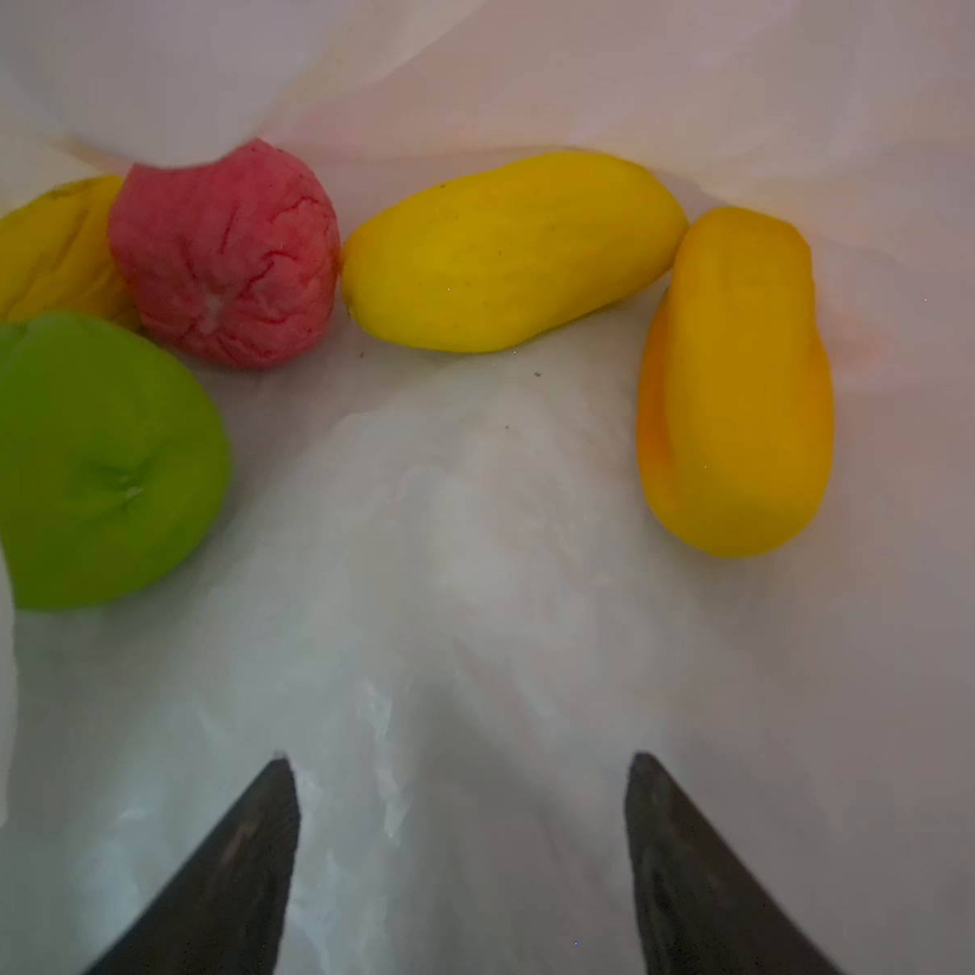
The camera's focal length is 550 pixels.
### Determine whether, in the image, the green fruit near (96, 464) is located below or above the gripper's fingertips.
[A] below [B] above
B

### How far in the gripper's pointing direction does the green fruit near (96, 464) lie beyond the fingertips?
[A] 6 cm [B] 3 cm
A

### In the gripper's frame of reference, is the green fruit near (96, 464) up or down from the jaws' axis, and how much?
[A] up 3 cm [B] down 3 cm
A

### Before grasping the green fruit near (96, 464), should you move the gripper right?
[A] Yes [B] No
B

